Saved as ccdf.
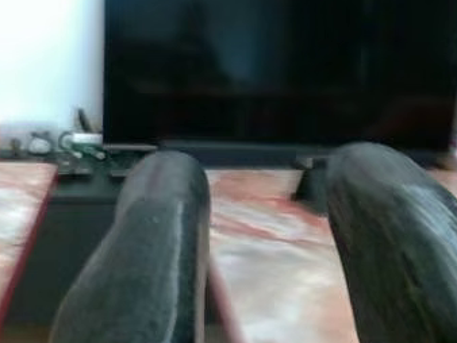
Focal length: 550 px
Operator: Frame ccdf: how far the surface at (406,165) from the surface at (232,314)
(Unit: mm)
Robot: 421 millimetres
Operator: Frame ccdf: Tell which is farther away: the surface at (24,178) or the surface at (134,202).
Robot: the surface at (24,178)
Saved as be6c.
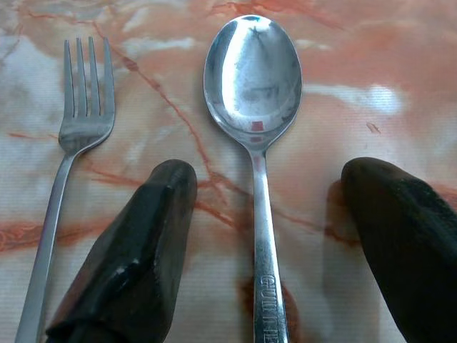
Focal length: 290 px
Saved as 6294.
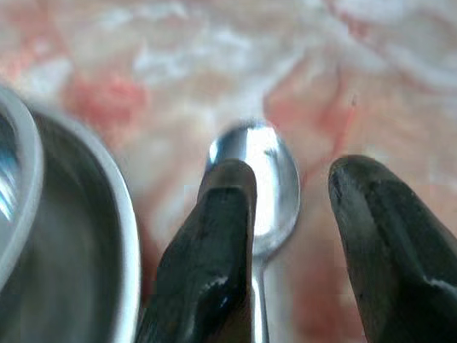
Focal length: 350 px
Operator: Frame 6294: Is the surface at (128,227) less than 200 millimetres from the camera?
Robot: yes
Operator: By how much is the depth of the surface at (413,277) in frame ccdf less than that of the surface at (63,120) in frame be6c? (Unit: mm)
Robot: 63 millimetres
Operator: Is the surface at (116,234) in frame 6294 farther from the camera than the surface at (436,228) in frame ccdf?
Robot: yes
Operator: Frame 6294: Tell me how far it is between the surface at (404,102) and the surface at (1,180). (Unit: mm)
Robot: 204 millimetres
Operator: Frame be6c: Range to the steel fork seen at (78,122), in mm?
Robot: 127 millimetres
